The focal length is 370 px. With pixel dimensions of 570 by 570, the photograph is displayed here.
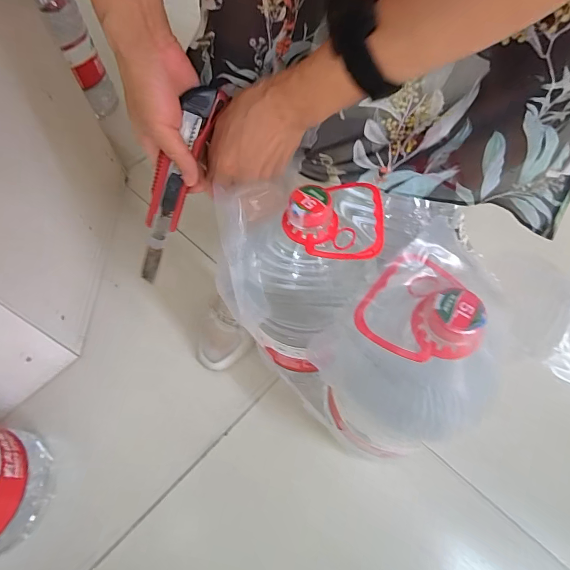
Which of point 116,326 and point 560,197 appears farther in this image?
point 116,326

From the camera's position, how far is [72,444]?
1.955 ft

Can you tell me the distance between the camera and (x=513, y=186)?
1.242ft

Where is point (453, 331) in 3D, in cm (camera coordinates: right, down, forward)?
(12.2, 3.4, 27.1)

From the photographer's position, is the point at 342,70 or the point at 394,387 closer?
the point at 342,70

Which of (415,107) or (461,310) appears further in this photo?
(415,107)

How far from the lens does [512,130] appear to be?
0.34 m

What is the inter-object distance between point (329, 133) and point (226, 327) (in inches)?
13.59

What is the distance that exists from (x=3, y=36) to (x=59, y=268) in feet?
1.06

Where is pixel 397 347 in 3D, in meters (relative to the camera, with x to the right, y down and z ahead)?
(0.089, 0.050, 0.297)

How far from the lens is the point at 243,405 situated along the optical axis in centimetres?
58.9

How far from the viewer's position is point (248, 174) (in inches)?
14.03

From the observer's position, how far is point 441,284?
311 mm

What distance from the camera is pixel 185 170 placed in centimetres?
35.4

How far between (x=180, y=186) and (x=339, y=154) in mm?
174

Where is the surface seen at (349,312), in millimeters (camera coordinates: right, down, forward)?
(71, 30, 411)

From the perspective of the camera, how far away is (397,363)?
30.6 centimetres

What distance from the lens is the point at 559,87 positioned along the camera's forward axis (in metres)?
0.30

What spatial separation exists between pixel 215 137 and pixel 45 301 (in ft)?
1.34

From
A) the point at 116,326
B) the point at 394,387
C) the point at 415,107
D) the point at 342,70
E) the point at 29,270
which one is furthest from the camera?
the point at 116,326

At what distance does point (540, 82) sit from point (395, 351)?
9.81 inches

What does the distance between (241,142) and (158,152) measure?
3.38 inches

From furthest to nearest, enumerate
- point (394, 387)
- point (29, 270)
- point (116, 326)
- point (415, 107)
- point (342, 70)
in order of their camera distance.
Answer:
1. point (116, 326)
2. point (29, 270)
3. point (415, 107)
4. point (394, 387)
5. point (342, 70)
